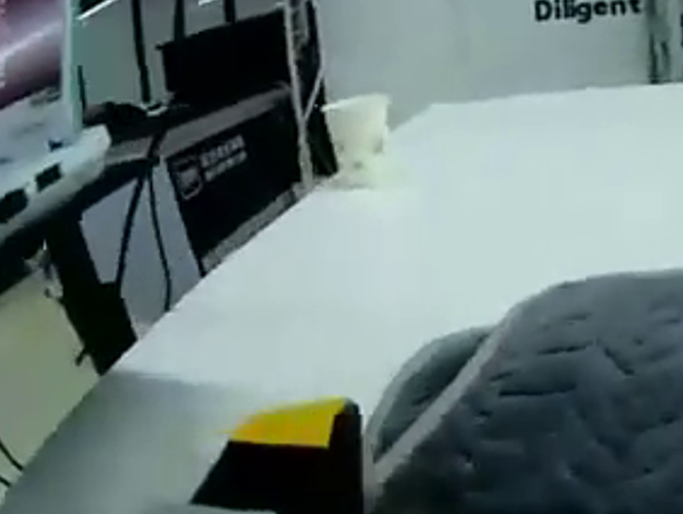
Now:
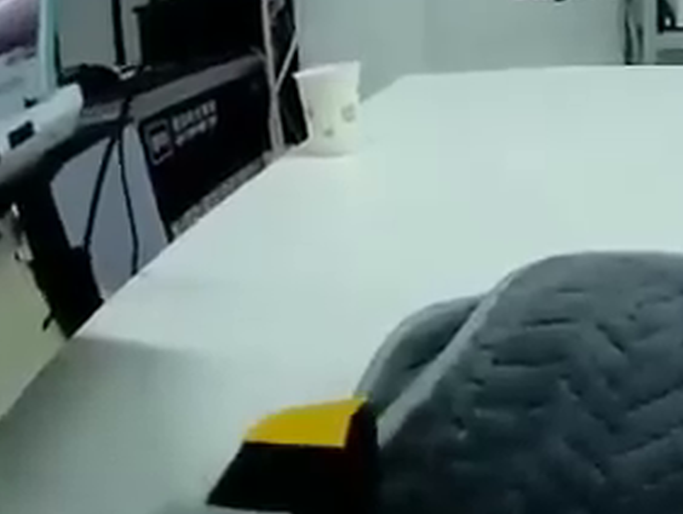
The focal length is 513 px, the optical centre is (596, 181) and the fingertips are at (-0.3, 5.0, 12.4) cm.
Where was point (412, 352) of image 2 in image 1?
[421, 386]
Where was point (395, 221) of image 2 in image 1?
[427, 252]
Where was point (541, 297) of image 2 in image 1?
[550, 326]
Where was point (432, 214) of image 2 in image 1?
[463, 243]
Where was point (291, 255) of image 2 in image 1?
[323, 288]
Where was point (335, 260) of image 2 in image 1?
[367, 292]
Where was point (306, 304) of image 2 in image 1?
[338, 336]
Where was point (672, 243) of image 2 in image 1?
out of view
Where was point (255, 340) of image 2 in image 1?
[287, 373]
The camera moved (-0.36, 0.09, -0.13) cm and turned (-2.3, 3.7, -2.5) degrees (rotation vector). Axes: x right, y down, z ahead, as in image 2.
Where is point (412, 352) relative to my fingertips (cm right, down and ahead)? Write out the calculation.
In image 1: (421, 386)
Lens distortion: too large to triangulate
Estimated depth ≈ 19.2 cm
Right of the camera ≈ -7.5 cm
Down from the camera ≈ 7.0 cm
Offset = (right, down, depth) − fingertips = (-7.5, 7.0, 19.2) − (-0.3, 5.0, 12.4) = (-7.2, 2.0, 6.8) cm
Would closing now pinch that exact spot? no
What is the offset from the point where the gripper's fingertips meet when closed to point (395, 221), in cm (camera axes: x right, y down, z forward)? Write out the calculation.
In image 1: (427, 252)
Lens distortion: small
With the camera's turn undone = (427, 252) rotated by (2.3, -3.7, 2.5) degrees = (388, 224)
Disparity in x = 388 − 395 = -7 px, too small to triangulate
Estimated depth ≈ 32.8 cm
Right of the camera ≈ -13.5 cm
Down from the camera ≈ 2.7 cm
Offset = (right, down, depth) − fingertips = (-13.5, 2.7, 32.8) − (-0.3, 5.0, 12.4) = (-13.2, -2.3, 20.4) cm
Would closing now pinch that exact spot? no
